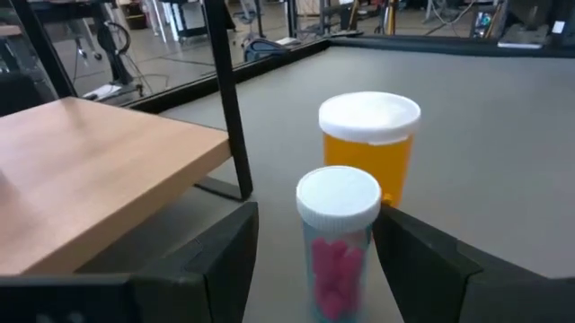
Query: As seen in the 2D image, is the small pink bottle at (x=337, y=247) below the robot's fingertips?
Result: yes
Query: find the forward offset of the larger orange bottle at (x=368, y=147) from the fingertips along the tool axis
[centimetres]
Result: 2.0
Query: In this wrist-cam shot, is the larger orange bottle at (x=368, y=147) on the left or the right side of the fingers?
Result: right
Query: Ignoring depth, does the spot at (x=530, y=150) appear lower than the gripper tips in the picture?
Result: no
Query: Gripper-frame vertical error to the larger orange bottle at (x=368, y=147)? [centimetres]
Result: up: 2.0
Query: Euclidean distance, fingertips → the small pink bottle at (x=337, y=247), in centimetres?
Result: 2.1
